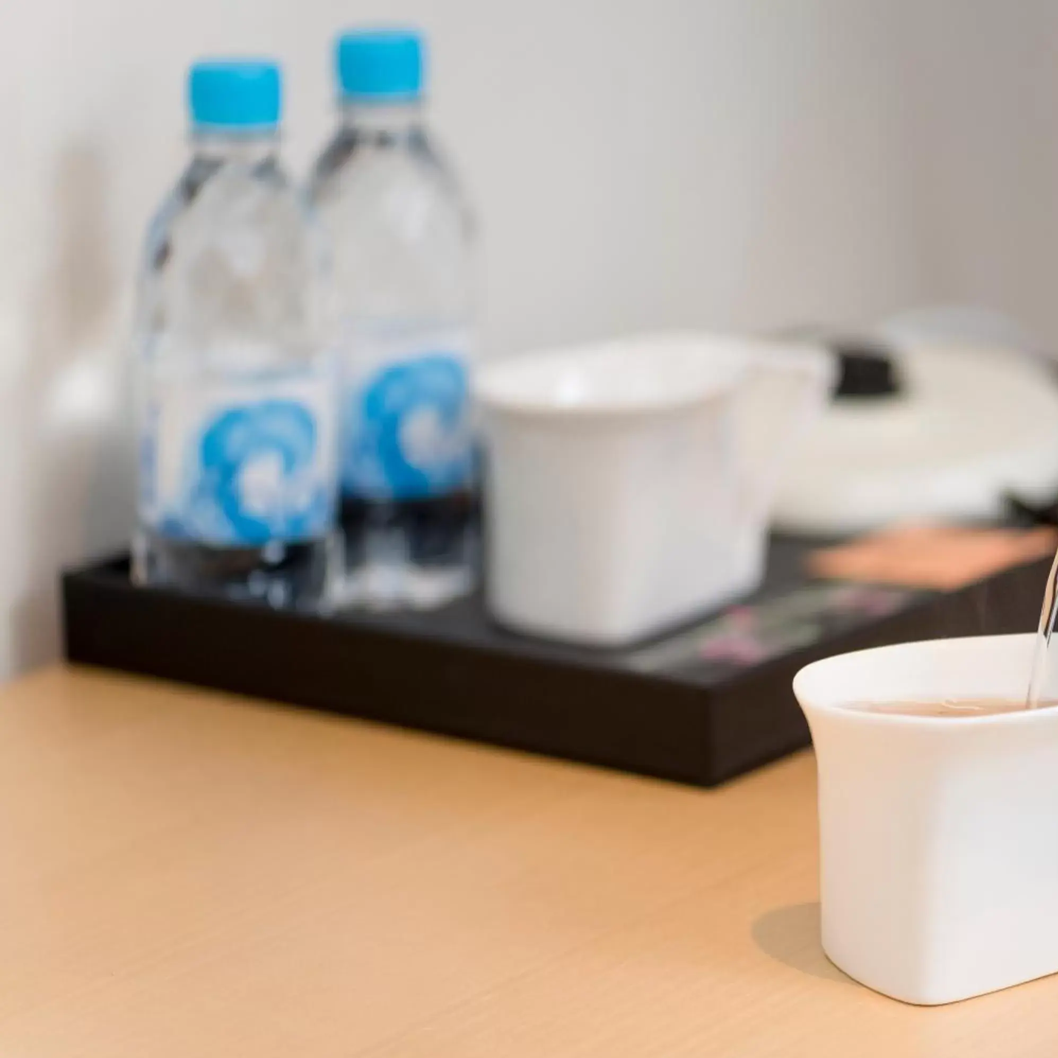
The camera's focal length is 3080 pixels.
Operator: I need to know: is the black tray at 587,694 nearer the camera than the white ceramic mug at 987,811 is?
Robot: No.
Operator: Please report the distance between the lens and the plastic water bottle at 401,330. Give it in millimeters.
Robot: About 1032 mm.
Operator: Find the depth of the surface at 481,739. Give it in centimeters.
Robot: The surface at 481,739 sits about 92.1 cm away.
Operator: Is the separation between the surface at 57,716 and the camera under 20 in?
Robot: No.
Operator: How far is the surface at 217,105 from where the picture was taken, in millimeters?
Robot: Depth: 941 mm.
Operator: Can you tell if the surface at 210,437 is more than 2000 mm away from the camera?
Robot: No.
